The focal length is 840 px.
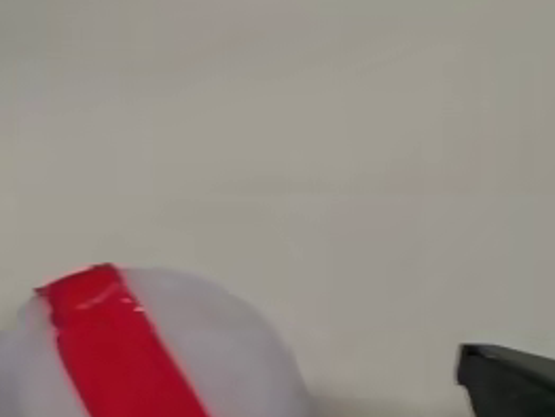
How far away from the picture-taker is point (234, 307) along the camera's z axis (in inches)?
3.72

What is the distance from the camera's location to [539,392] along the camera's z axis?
87mm

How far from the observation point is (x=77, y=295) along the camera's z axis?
3.59 inches

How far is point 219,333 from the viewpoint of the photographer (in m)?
0.090

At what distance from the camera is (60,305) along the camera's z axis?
0.297 ft

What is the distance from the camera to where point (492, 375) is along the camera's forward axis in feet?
0.313

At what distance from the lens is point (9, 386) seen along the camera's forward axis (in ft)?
0.276

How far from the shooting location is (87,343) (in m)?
0.087

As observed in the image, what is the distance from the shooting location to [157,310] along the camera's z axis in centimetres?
9.0
